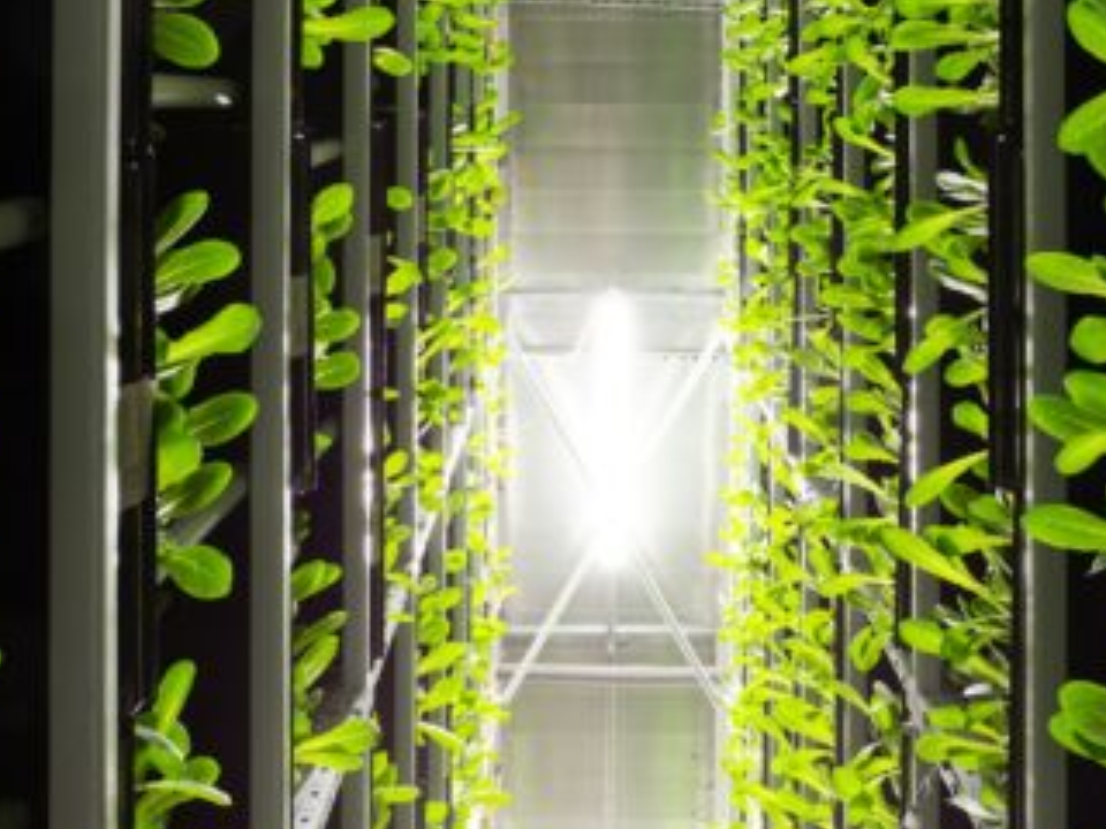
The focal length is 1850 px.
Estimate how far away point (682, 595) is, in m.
4.612
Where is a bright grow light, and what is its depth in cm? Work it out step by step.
Position in the image: (610, 430)
Edges: (606, 291), (616, 568)
Span in the image = √((616 − 606)² + (568 − 291)²) = 277 px
True span ≈ 68.5 cm
Distance = focal length × true span / span in the image = 1850 × 68.5 / 277 = 457.5 cm
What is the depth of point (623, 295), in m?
4.556
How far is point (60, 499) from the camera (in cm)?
123.0
